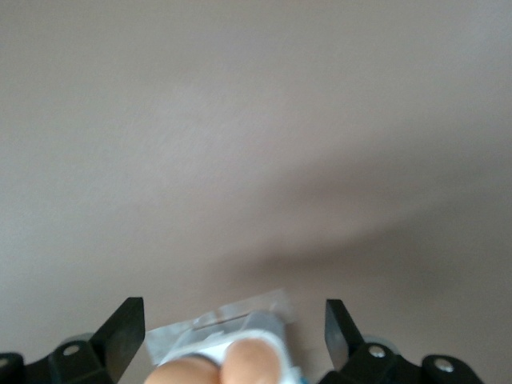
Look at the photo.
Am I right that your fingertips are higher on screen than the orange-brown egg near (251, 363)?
Yes.
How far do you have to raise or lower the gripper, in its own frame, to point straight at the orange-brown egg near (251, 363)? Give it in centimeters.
Down 6.3 centimeters.
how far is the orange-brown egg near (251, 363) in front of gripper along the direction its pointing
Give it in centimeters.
4.1 centimeters.
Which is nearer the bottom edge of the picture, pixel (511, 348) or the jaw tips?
Pixel (511, 348).
